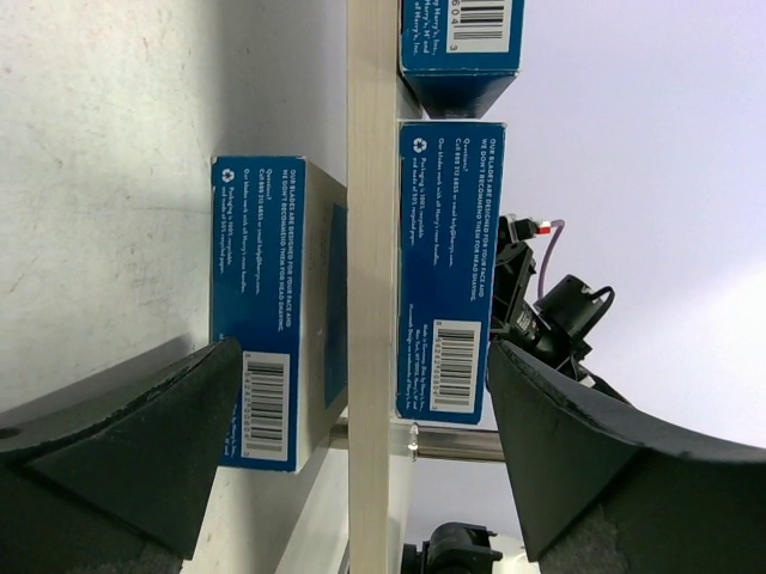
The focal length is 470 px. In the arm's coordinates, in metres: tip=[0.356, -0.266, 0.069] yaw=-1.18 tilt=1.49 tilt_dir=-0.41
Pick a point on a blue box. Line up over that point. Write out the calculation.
Blue box: at (278, 274)
Where the gripper would land: (364, 346)
Error right in the picture ≈ 0.009 m, ignoring height (the point only appears left of the landing spot because of the viewpoint)
Error up in the picture ≈ 0.022 m
Picture right, in the arm's axes = (cos(yaw), sin(yaw)) = (cos(-1.18), sin(-1.18)) = (0.381, -0.925)
Picture up, in the arm's axes = (-sin(yaw), cos(yaw)) = (0.925, 0.381)
Move = error right * picture right + error up * picture up = 0.009 * (0.381, -0.925) + 0.022 * (0.925, 0.381) = (0.024, 0.000) m
Goal = tip + move = (0.356, -0.266) + (0.024, 0.000) = (0.380, -0.266) m
Distance to move = sqrt(0.024^2 + 0.000^2) = 0.024 m
Lined up already (within 0.02 m)? 0.024 >= 0.02, so no
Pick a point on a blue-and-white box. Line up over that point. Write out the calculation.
Blue-and-white box: at (461, 44)
Where the gripper would land: (364, 346)
Error right in the picture ≈ -0.010 m, ignoring height (the point only appears right of the landing spot because of the viewpoint)
Error up in the picture ≈ 0.087 m
Picture right, in the arm's axes = (cos(yaw), sin(yaw)) = (cos(-1.18), sin(-1.18)) = (0.381, -0.925)
Picture up, in the arm's axes = (-sin(yaw), cos(yaw)) = (0.925, 0.381)
Move = error right * picture right + error up * picture up = -0.010 * (0.381, -0.925) + 0.087 * (0.925, 0.381) = (0.077, 0.042) m
Goal = tip + move = (0.356, -0.266) + (0.077, 0.042) = (0.433, -0.224) m
Distance to move = sqrt(0.077^2 + 0.042^2) = 0.088 m
Lined up already (within 0.02 m)? 0.088 >= 0.02, so no
